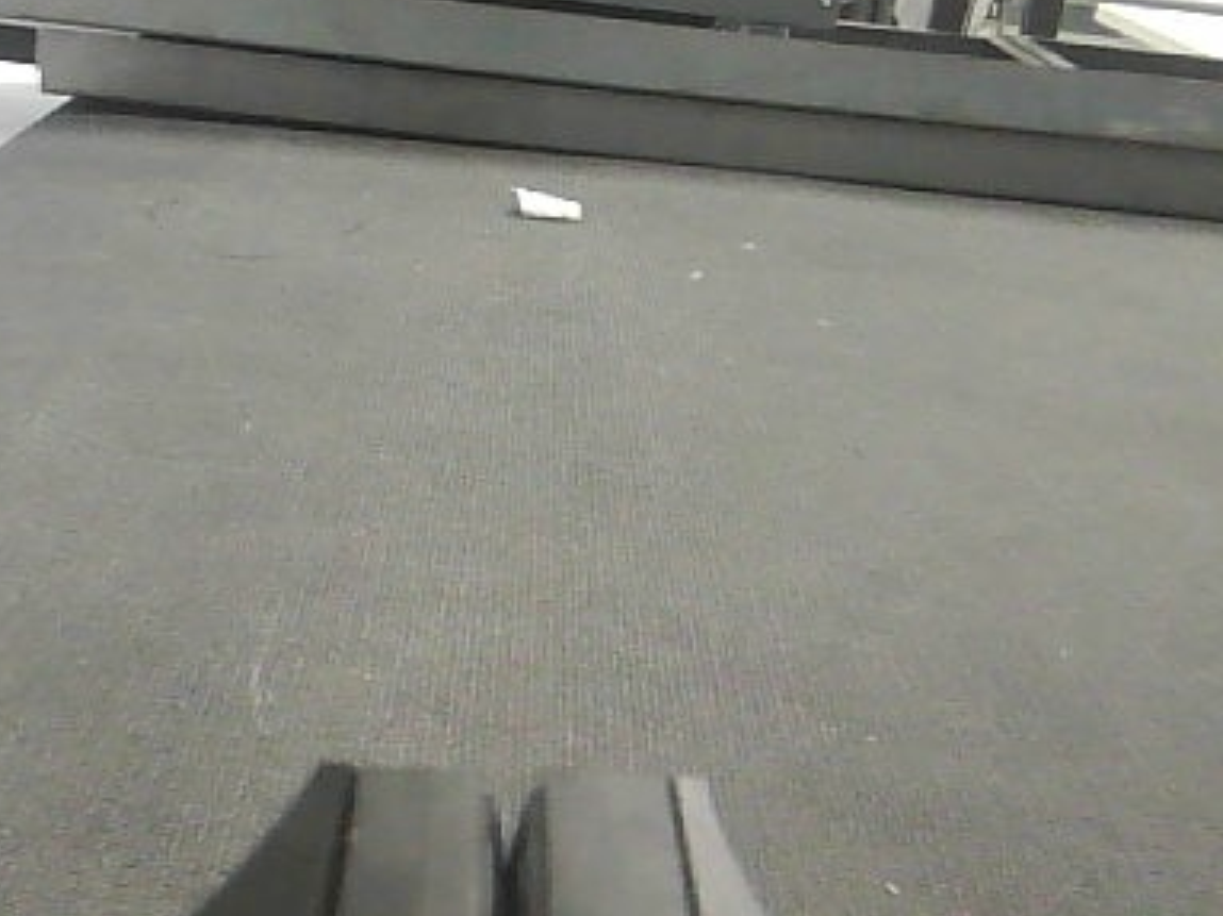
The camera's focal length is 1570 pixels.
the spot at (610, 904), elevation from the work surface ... 143 mm
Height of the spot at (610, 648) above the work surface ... 0 mm
